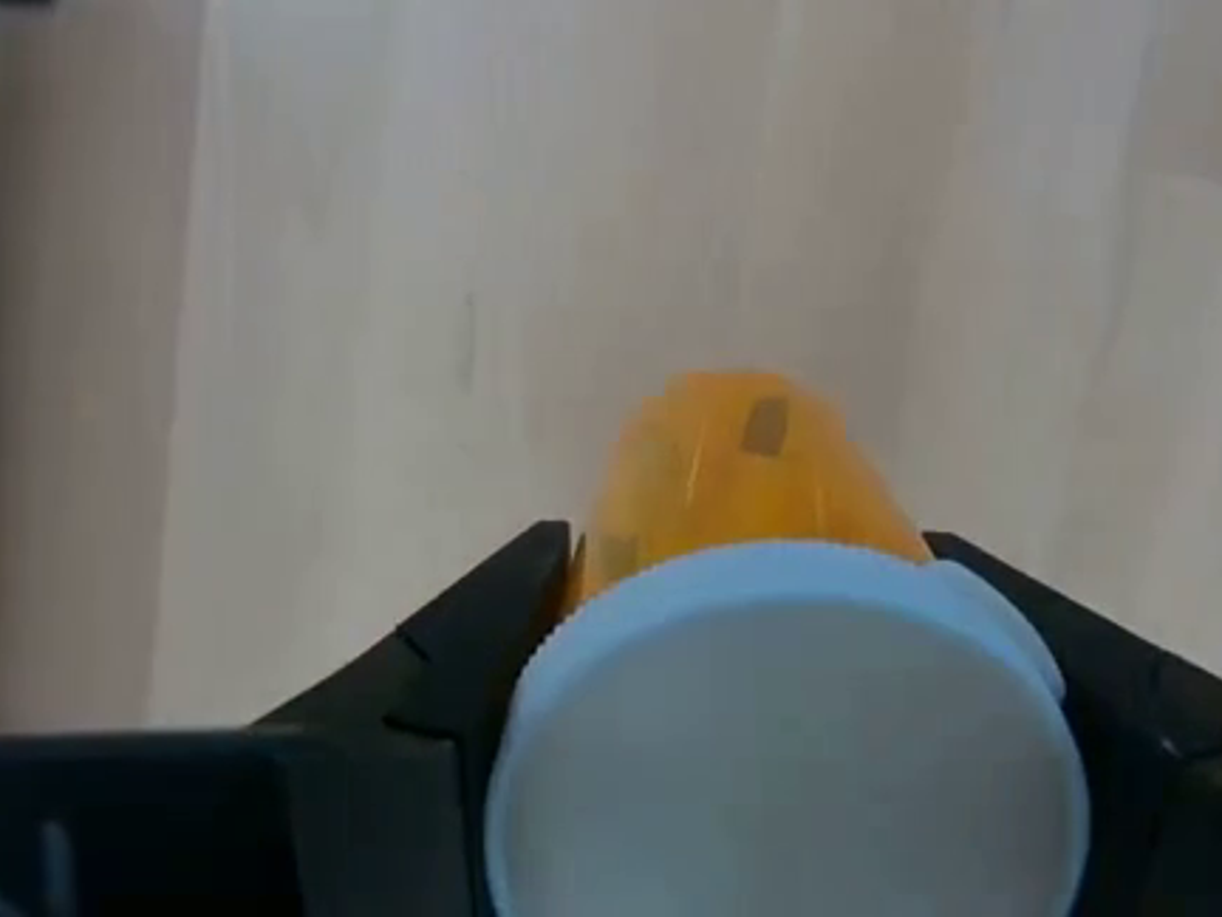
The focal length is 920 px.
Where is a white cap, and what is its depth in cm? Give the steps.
Pixel: (787, 742)
Edge pixels: (507, 730), (1067, 730)
Size in pixels = 1067 - 507 = 560 px
Real size ≈ 3.8 cm
Distance from the camera = focal length * real size / size in pixels = 920 * 3.8 / 560 = 6.2 cm
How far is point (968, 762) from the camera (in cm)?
6.2
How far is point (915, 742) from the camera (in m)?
0.06
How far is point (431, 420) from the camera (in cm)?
24.1
